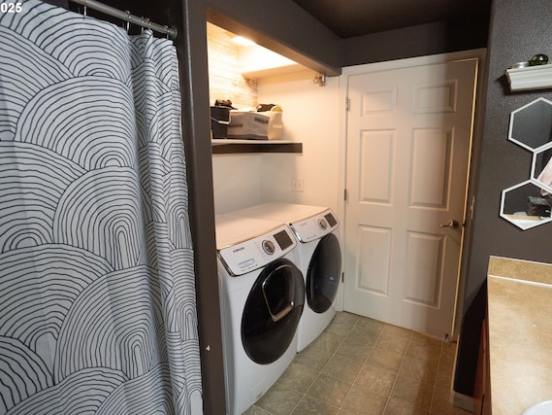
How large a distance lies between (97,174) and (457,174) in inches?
81.6

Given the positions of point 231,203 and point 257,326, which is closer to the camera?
point 257,326

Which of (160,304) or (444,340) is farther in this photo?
(444,340)

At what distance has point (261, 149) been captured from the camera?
2657 millimetres

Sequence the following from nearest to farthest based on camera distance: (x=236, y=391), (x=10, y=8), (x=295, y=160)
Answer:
1. (x=10, y=8)
2. (x=236, y=391)
3. (x=295, y=160)

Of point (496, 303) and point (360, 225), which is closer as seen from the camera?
point (496, 303)

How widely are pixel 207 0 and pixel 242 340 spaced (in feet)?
4.93

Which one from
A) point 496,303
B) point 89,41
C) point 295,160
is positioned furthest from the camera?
point 295,160

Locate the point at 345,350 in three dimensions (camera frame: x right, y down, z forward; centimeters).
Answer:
(50, 103, 218)

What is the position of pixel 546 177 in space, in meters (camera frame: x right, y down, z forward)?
(1.15, -0.13, 1.26)

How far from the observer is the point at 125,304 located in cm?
109

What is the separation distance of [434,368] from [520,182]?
1.34 meters

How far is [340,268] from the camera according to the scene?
250 cm

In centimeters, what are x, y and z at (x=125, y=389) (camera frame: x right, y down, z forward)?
(-54, 65, 112)

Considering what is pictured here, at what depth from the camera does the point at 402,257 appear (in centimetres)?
234

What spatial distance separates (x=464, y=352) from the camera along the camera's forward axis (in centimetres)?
160

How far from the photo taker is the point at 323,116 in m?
2.45

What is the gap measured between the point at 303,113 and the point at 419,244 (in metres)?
1.39

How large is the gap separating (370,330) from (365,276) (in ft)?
1.39

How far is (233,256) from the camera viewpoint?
1473 mm

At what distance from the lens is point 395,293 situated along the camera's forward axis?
2418 mm

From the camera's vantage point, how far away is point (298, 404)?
1740mm

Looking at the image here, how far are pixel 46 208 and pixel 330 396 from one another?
1724mm
